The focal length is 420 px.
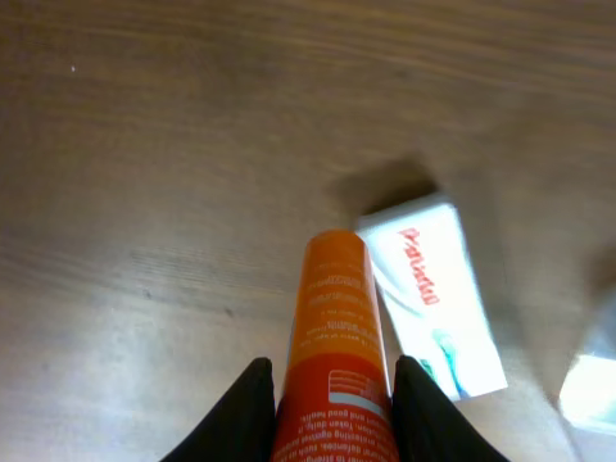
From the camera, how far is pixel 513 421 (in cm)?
27.7

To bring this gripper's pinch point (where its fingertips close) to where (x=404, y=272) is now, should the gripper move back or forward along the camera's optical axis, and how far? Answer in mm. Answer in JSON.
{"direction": "forward", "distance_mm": 126}

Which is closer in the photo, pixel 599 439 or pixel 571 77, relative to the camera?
pixel 571 77

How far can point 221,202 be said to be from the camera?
253 mm

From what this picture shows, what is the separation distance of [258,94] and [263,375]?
0.176 meters

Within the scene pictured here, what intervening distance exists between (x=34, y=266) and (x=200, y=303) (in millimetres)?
116

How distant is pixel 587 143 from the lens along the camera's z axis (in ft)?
0.679

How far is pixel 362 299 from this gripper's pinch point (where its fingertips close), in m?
0.029

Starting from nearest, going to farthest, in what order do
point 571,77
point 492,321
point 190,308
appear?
point 571,77 < point 492,321 < point 190,308

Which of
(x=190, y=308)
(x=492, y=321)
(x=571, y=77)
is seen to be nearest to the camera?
(x=571, y=77)

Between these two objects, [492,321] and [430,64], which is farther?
[492,321]

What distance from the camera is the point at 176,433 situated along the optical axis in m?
0.328

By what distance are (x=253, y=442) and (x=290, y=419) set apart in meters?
0.012

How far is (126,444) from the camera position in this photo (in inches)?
13.45

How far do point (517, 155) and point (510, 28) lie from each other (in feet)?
0.207

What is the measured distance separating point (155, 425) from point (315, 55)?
0.292 metres

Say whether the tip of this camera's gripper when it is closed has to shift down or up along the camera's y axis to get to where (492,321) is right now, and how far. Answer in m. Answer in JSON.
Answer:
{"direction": "down", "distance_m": 0.023}

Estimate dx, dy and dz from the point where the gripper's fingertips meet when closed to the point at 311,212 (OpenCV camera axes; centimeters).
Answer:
(-0.4, -4.5, 15.1)

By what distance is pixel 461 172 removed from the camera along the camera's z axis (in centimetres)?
22.3

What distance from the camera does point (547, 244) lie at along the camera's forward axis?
22.9 cm

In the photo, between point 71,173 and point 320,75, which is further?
point 71,173

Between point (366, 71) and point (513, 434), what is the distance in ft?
0.859

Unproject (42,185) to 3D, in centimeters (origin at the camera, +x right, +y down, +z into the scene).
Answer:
(-16.3, -2.8, 26.8)

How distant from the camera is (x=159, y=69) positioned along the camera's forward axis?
231 mm

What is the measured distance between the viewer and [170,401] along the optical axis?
31.7 cm

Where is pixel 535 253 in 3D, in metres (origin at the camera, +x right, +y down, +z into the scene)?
(0.133, 0.013, 0.232)

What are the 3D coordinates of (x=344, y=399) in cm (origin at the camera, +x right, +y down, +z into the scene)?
(0.7, 3.3, 8.2)
